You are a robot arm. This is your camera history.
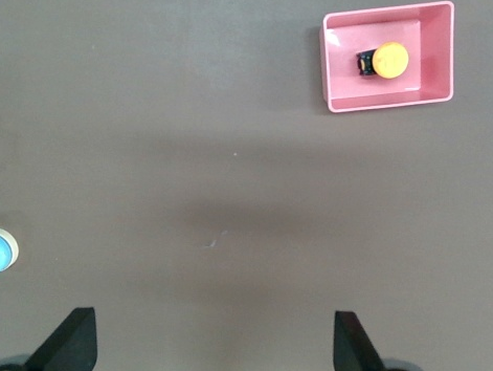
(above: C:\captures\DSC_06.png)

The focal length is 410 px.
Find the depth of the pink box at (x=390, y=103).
roughly 0.48 m
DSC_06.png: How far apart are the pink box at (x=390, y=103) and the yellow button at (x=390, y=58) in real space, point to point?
roughly 0.06 m
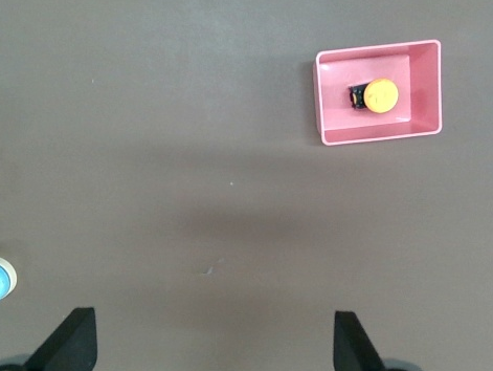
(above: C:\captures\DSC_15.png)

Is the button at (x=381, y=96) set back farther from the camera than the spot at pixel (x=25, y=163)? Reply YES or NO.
NO
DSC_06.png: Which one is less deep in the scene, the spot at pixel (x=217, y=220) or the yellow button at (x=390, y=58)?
the yellow button at (x=390, y=58)
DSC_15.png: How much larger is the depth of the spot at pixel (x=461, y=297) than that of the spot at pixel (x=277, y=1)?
roughly 0.10 m
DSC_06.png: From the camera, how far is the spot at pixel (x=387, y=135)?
roughly 0.55 m
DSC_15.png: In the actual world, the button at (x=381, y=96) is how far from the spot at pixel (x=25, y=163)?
roughly 0.47 m
